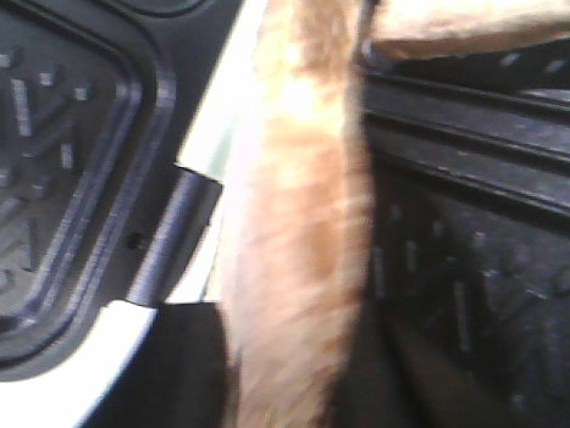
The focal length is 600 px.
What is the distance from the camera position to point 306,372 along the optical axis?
0.099 m

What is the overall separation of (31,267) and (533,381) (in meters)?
0.150

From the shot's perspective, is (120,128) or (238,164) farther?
(120,128)

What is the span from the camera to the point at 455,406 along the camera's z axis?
0.288ft

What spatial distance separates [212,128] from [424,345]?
0.131m

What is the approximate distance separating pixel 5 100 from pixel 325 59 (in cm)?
11.5

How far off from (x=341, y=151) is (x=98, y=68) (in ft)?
0.376

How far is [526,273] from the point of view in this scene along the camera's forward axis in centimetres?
15.2

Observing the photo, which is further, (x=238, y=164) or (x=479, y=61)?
(x=479, y=61)

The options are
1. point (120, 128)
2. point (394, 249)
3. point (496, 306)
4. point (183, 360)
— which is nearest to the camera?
point (183, 360)

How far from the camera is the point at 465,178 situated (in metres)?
0.165

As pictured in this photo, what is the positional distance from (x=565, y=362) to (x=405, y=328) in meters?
0.059

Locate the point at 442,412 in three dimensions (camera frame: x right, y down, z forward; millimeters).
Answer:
(22, 28, 87)

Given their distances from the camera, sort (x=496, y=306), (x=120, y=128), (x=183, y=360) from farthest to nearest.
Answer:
1. (x=120, y=128)
2. (x=496, y=306)
3. (x=183, y=360)

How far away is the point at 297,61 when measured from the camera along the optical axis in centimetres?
10.2

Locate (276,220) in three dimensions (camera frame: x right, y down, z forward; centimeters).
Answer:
(-0.1, 0.1, 10.1)

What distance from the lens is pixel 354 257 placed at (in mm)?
103

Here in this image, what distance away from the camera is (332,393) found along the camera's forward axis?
9.5cm

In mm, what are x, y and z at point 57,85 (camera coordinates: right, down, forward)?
(-70, -39, 181)

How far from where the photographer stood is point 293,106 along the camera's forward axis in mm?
103

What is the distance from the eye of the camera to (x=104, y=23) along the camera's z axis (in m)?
0.183

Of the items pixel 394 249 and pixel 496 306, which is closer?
pixel 496 306

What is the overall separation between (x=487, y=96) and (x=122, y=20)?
0.112 meters
